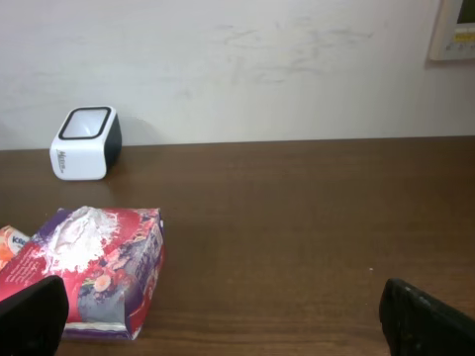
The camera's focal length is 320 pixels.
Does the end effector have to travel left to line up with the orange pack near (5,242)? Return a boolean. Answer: True
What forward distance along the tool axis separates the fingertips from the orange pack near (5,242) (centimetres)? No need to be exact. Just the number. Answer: 18
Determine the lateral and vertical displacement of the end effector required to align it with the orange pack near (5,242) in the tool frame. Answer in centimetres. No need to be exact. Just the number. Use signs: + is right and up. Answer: -21, -12
